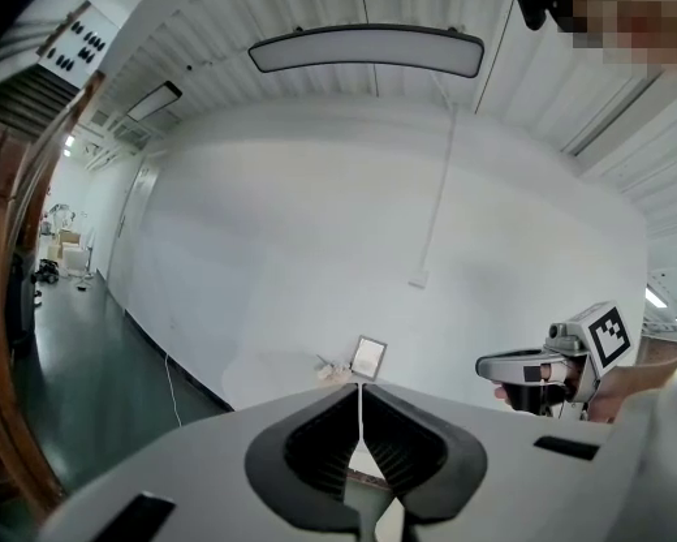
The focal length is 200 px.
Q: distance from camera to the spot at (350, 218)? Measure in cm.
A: 114.1 cm
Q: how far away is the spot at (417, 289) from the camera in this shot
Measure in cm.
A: 98.1 cm
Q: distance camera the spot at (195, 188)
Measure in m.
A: 1.621 m
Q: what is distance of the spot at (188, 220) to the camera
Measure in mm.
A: 1581 mm
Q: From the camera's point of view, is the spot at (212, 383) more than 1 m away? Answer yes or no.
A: Yes
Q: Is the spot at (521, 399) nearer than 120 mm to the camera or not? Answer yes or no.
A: No
